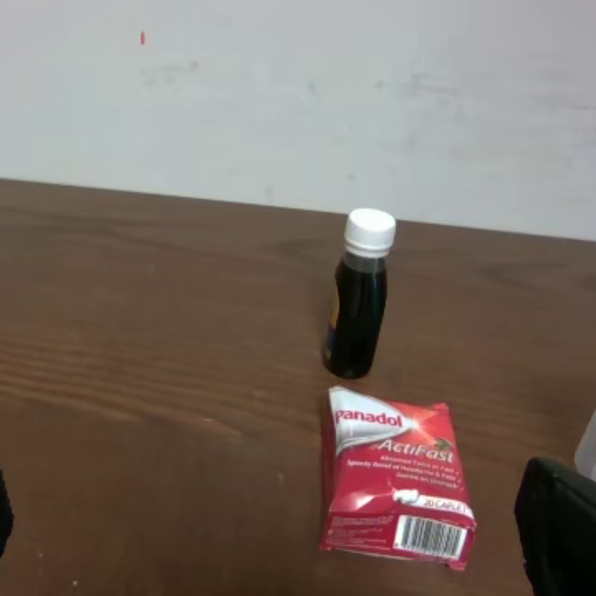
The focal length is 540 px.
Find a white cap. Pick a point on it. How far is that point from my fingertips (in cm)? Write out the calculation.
Where the fingertips would meet: at (246, 489), depth ≈ 9.5 cm
White cap: at (370, 224), depth ≈ 32.1 cm
Forward = object depth - fingertip depth = 32.1 - 9.5 = 22.6 cm
Right of the fingertips ≈ 7.2 cm
Down from the fingertips ≈ -7.8 cm
Total distance = √(forward² + right² + down²) = √(22.6² + 7.2² + (-7.8)²) = 25.0 cm
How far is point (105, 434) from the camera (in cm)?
31.6
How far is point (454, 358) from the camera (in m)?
0.40
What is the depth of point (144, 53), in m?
0.54
